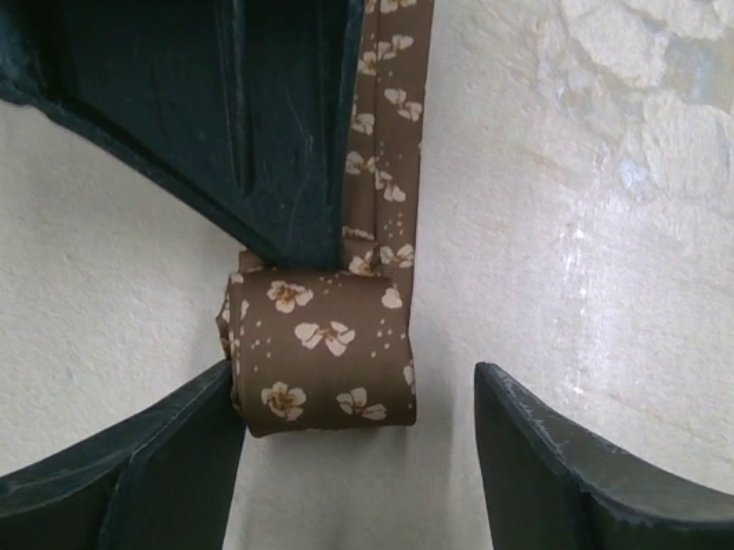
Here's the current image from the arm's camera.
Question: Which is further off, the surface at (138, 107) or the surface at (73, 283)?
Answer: the surface at (73, 283)

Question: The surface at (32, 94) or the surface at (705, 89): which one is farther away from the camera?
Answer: the surface at (705, 89)

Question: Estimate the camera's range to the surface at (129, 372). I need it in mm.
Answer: 169 millimeters

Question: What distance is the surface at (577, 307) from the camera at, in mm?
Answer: 175 millimeters

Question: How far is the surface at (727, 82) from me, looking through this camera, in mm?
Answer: 191 millimeters

